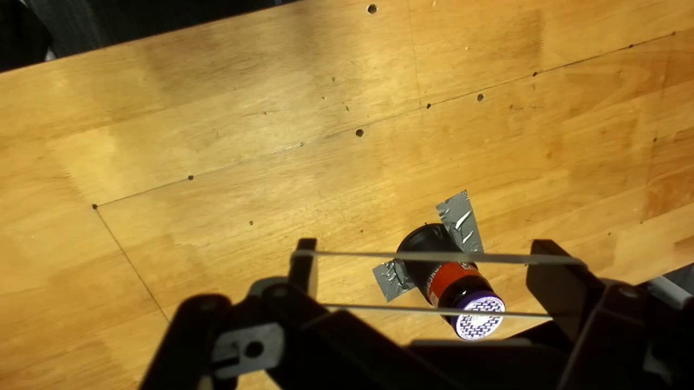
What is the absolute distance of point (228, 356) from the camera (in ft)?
0.332

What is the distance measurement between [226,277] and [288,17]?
0.324 meters

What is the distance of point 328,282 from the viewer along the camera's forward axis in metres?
0.553

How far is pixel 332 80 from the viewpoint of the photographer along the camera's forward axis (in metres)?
0.443

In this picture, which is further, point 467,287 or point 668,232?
point 668,232

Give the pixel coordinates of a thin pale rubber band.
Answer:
(431, 256)

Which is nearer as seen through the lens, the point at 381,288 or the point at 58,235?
the point at 58,235

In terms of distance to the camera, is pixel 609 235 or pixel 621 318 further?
pixel 609 235

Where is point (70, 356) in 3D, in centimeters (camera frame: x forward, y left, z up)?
(51.1, 35.6, -20.5)

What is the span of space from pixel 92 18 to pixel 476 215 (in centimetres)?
106.6

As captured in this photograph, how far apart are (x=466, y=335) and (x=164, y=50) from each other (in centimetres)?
45.6

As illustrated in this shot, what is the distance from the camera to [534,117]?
530mm

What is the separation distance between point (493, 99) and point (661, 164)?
13.49 inches

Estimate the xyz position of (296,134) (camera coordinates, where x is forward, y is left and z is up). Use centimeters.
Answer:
(45.9, 6.0, 7.2)

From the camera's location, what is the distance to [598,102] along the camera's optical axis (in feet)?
1.786

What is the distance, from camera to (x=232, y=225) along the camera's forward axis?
0.489 m

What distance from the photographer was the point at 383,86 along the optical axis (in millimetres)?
461

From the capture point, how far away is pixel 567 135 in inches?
21.88
